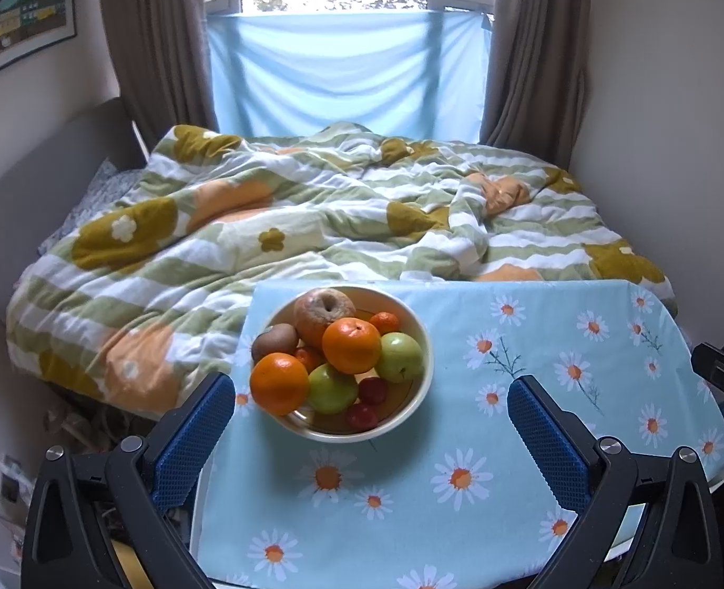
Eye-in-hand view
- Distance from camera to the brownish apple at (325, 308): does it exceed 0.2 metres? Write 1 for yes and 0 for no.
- 1
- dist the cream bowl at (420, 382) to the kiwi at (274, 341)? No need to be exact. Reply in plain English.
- 0.16 metres or so.
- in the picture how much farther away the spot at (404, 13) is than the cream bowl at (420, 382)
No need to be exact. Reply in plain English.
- The spot at (404, 13) is 0.69 metres farther back.
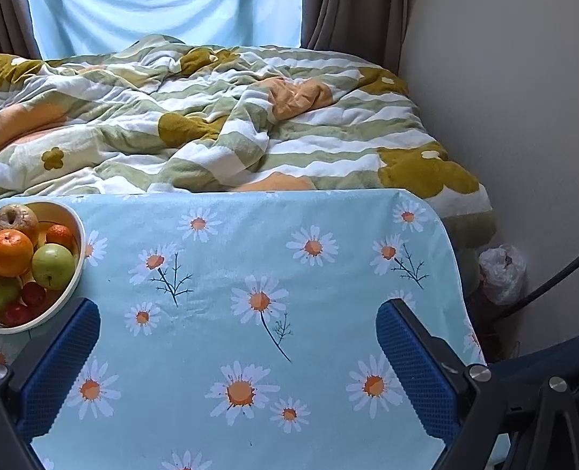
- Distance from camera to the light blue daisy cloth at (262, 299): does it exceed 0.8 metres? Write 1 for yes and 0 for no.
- 0
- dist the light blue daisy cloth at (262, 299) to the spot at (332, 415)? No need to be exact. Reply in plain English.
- 0.15 metres or so.
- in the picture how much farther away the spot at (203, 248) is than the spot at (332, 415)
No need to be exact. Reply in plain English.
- The spot at (203, 248) is 0.10 metres farther back.
